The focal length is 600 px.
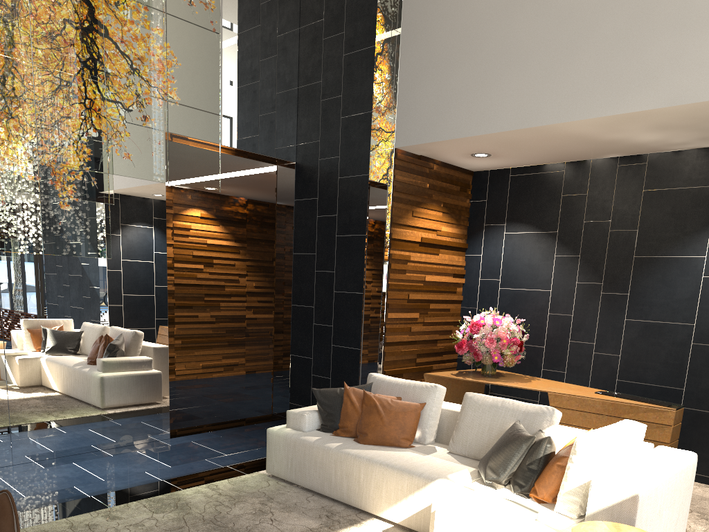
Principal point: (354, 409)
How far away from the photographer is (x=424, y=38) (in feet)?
16.8

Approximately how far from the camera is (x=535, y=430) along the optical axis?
3.82 metres

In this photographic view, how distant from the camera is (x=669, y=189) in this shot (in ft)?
16.8

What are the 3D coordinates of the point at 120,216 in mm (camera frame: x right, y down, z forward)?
(-2005, -1651, 5108)

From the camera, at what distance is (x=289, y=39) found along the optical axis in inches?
238

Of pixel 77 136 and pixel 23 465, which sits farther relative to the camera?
pixel 23 465

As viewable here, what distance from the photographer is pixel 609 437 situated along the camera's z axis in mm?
3104

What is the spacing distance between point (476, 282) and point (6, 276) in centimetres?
445

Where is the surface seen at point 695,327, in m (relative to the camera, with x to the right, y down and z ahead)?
(2.92, -0.70, 5.11)

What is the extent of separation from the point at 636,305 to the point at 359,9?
3.74m

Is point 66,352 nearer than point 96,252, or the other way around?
point 96,252

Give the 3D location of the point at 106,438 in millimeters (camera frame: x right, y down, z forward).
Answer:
(-2230, 263, 5365)

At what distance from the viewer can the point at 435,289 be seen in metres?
6.25

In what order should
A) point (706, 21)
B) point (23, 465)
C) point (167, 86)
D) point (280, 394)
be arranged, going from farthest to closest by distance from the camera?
point (280, 394), point (23, 465), point (167, 86), point (706, 21)

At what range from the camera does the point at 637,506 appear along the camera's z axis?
284cm

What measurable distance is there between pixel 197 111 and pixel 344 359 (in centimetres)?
267

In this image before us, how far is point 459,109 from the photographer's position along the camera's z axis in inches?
195

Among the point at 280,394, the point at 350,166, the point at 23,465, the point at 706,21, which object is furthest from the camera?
the point at 280,394

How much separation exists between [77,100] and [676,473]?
14.1 ft

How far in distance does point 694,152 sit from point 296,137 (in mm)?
3768

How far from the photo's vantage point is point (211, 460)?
17.1 feet

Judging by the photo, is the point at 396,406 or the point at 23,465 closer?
the point at 396,406

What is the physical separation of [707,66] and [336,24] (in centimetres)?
348
